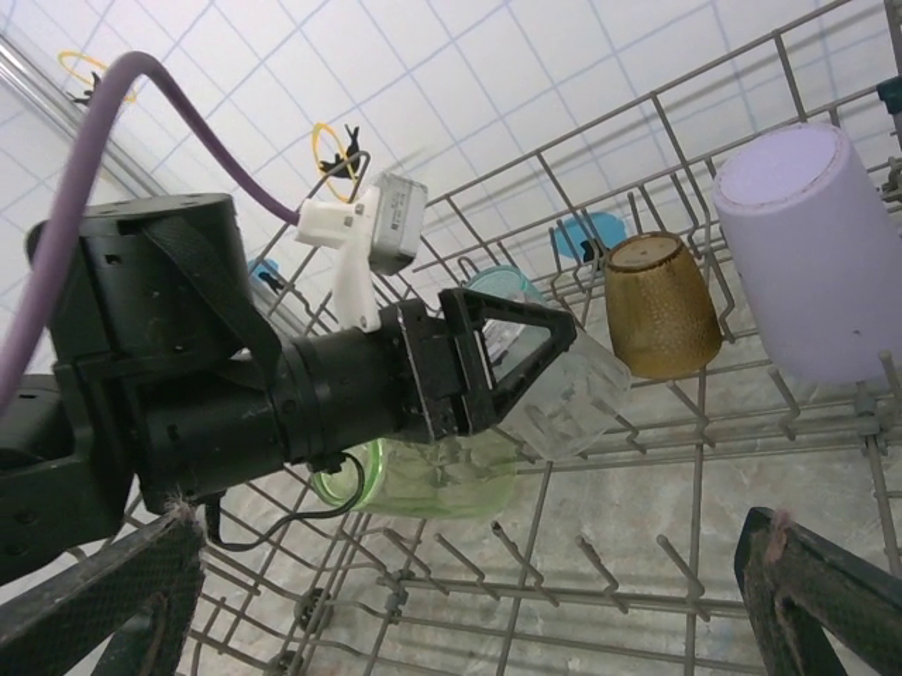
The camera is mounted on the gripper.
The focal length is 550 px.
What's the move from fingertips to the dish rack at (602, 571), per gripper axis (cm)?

Move 8.6 cm to the right, 20.5 cm down and 17.3 cm forward.

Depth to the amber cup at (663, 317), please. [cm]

About 34.7 cm from the camera.

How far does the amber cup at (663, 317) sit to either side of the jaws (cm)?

Just about 12.5 cm to the right.

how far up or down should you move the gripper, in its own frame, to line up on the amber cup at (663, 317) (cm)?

In the tool frame, the vertical correction needed to align with the amber cup at (663, 317) is 6.7 cm down.

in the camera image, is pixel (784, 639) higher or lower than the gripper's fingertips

Pixel (784, 639) is lower in the camera image.

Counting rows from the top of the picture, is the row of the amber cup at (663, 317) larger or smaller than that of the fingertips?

The row number is smaller for the amber cup at (663, 317).

